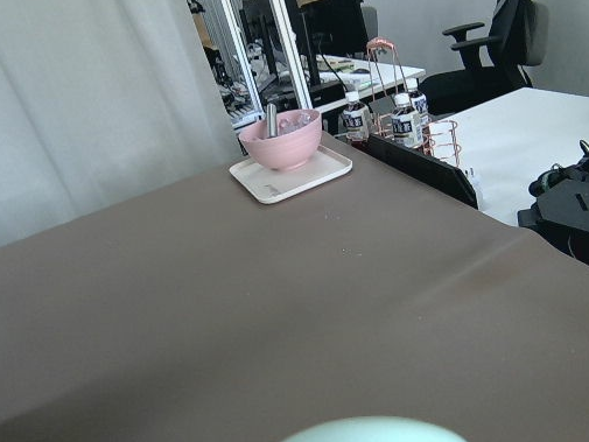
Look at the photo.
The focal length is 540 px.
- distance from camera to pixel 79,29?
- It's about 5.7 ft away.
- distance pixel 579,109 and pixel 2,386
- About 4.5 ft, straight-line.
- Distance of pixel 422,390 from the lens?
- Close to 1.8 ft.
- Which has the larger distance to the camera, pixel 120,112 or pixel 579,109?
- It's pixel 120,112.
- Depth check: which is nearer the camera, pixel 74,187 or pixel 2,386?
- That's pixel 2,386.
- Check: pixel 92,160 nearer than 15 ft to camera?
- Yep.
